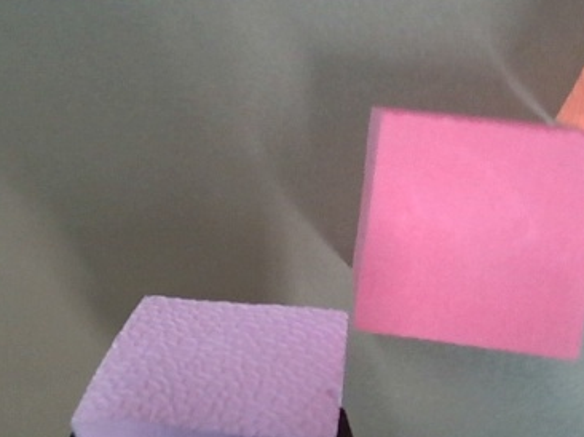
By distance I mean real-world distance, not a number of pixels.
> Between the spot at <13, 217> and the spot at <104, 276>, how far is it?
4.3 cm
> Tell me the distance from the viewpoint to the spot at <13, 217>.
23.7 cm
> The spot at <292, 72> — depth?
21.6 cm
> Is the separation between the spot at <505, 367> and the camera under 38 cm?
yep
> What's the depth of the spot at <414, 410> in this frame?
23.7 cm
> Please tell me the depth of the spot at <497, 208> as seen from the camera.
16.0 cm
